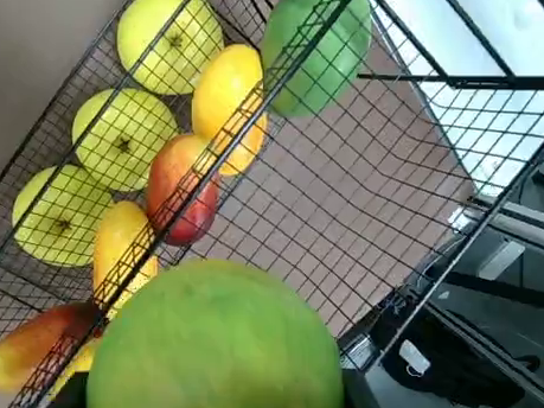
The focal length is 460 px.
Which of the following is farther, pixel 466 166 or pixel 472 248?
pixel 472 248

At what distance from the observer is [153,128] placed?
467 millimetres

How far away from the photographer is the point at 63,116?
20.45 inches

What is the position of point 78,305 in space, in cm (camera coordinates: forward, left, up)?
(40.8, 17.7, -9.3)

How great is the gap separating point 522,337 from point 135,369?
173.4 centimetres

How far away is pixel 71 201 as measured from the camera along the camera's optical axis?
0.462 meters

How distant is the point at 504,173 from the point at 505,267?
1108 millimetres

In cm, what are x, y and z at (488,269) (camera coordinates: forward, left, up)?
(168.3, -77.8, -23.8)

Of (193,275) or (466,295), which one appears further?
(466,295)

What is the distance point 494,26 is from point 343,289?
1.417 feet

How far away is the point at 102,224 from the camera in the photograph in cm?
37.9

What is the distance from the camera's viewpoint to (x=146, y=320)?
11.8 centimetres

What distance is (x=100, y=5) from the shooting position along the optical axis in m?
0.506

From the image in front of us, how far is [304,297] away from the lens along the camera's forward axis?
0.686 meters

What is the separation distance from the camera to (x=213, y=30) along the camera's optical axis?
1.500 feet

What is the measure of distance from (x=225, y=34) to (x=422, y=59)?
0.271 metres

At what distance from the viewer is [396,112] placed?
2.144ft

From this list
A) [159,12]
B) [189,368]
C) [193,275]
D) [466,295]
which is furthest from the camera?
[466,295]

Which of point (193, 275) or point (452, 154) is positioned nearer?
point (193, 275)

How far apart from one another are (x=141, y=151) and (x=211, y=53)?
0.121 m

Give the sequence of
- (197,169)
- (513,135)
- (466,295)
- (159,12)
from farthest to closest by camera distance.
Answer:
(466,295)
(513,135)
(159,12)
(197,169)

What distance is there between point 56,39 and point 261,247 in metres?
0.361

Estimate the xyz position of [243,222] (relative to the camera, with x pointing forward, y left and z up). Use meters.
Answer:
(0.626, 0.040, -0.025)
